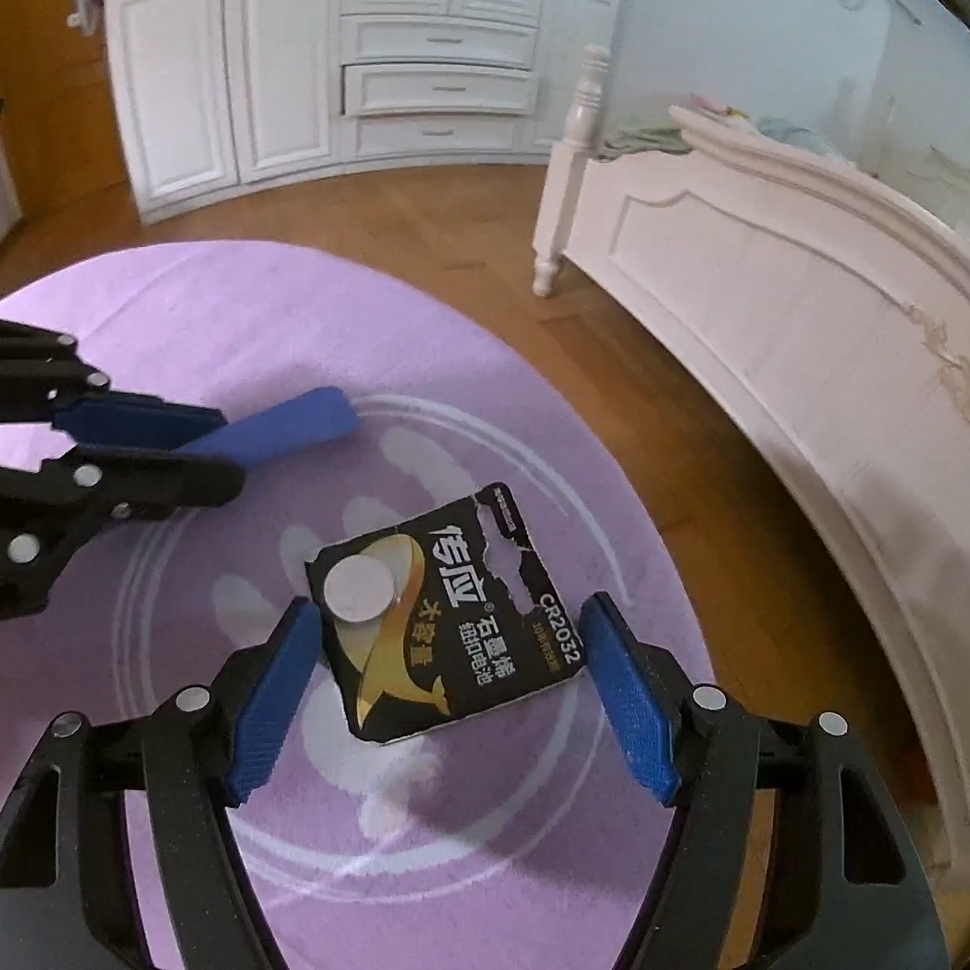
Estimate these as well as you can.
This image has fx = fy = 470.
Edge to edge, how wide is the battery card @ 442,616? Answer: 6.4 centimeters
